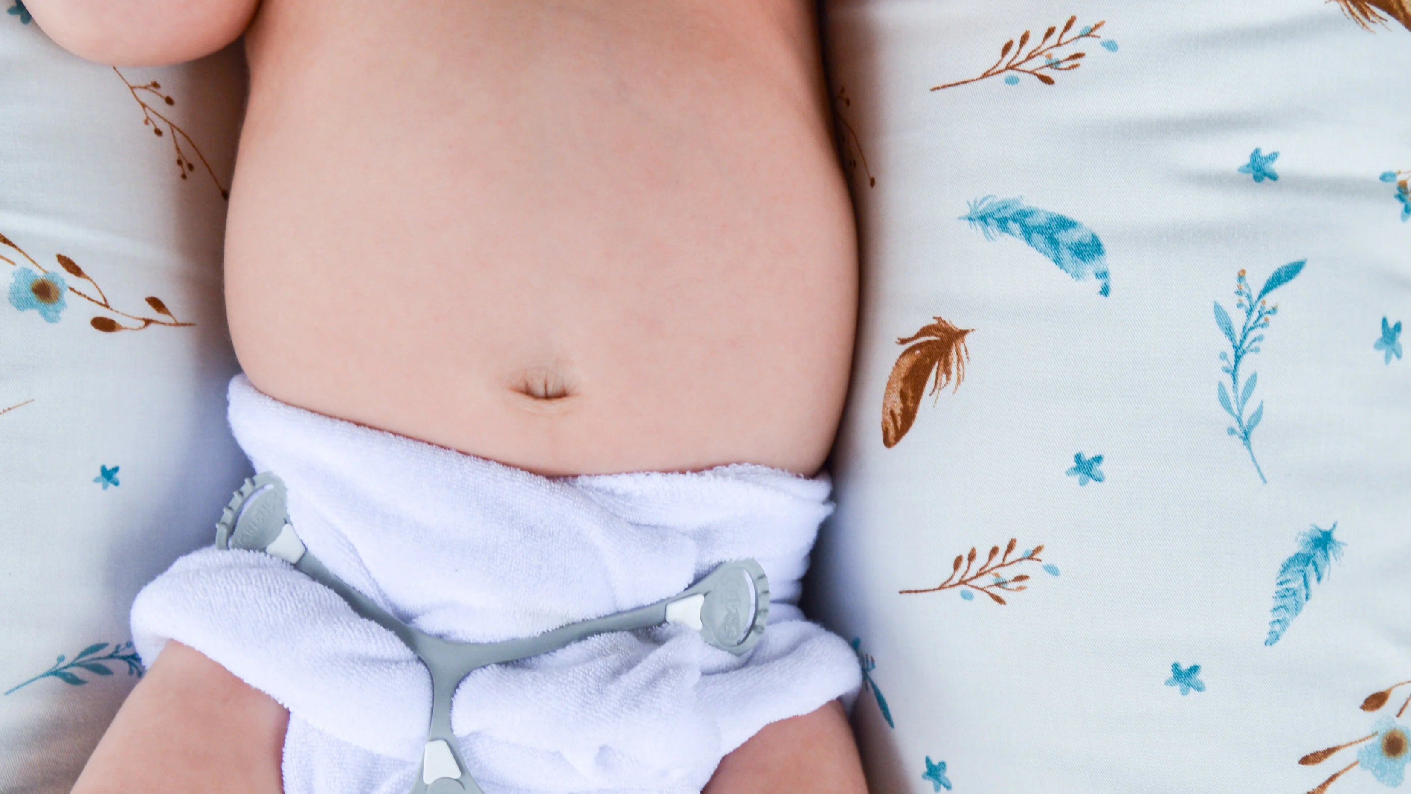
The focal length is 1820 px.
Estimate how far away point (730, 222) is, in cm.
46.1
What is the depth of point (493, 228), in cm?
44.9
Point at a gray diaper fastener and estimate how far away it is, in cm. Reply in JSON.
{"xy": [443, 766], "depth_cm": 44.2}
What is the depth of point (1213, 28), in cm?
48.0
